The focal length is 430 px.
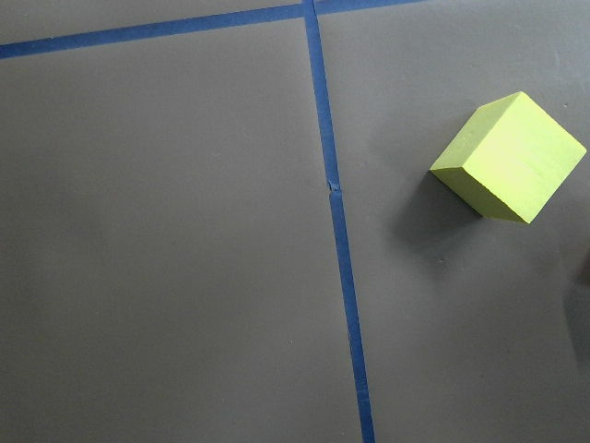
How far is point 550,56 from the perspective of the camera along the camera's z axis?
0.329m

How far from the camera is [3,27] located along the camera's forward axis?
306 millimetres

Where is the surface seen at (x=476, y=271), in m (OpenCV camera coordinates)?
(0.143, 0.038, 0.339)

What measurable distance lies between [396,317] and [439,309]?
0.113 feet

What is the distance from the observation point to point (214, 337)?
33.2cm

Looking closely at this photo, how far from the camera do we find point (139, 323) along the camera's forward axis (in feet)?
1.078

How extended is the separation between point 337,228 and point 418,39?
0.154 meters

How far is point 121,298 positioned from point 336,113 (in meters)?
0.215

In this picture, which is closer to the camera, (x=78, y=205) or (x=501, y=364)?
(x=78, y=205)

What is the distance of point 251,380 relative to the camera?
1.104ft

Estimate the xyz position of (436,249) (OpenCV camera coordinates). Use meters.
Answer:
(0.111, 0.020, 0.336)

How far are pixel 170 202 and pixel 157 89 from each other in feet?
0.272

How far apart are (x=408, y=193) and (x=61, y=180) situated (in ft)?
0.857

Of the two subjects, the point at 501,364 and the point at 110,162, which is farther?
the point at 501,364

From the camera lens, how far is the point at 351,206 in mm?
330

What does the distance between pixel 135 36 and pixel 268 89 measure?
103mm

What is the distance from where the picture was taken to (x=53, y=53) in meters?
0.309

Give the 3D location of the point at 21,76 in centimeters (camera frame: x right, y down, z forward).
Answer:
(-19.8, -10.7, 30.9)

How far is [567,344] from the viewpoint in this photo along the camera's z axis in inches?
13.71

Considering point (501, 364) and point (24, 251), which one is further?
point (501, 364)

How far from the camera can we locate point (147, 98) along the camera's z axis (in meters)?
0.315
